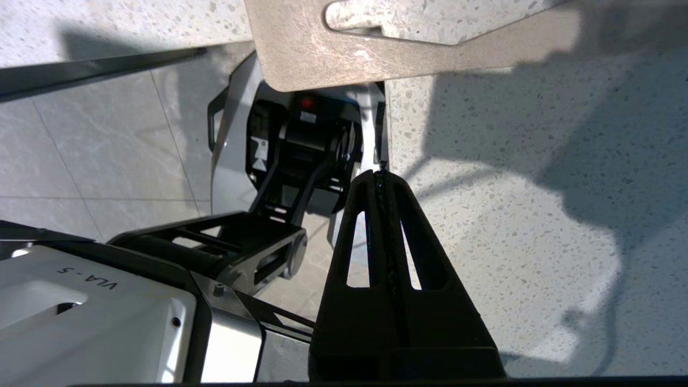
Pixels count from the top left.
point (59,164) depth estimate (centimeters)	175.6
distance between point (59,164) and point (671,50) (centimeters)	228.3
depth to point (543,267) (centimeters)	25.7
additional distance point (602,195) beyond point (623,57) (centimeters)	3.8
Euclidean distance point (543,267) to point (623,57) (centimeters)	14.9
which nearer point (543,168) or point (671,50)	point (671,50)
